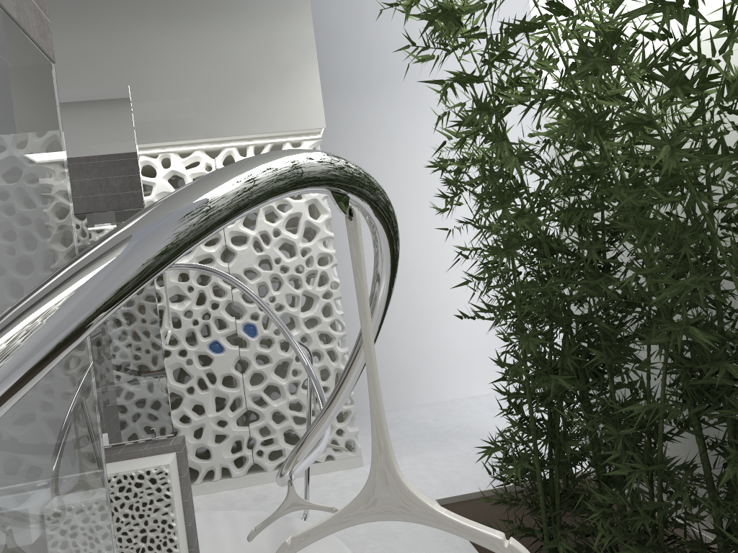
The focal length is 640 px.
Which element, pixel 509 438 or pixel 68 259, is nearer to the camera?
pixel 68 259

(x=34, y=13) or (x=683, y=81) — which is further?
(x=683, y=81)

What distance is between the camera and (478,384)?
28.1 ft

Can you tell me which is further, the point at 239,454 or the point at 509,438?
the point at 239,454

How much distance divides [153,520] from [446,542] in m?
1.90

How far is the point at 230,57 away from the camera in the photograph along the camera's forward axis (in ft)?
18.0

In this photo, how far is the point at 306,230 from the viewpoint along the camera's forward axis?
21.1ft

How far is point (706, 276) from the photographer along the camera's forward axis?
8.19ft

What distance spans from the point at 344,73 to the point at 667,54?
6.49 m

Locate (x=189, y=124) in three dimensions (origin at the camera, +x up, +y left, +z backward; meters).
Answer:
(1.29, 1.53, -5.43)

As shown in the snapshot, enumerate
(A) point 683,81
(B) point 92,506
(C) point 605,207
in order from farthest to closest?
1. (C) point 605,207
2. (A) point 683,81
3. (B) point 92,506

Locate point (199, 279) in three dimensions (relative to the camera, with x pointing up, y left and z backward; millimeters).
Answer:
(-41, 2117, -8006)

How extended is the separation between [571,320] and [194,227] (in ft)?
10.2

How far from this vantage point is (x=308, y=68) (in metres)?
5.60

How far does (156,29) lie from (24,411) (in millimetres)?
4764

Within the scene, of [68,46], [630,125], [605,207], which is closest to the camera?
[630,125]

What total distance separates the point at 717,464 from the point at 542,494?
3.39ft

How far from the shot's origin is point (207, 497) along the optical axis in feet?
18.6

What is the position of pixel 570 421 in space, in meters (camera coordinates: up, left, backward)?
(-1.04, -1.44, -4.56)

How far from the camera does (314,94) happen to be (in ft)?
18.4

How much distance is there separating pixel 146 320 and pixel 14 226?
2.16 m

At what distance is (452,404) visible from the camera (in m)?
8.21

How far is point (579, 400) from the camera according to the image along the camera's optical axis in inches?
140
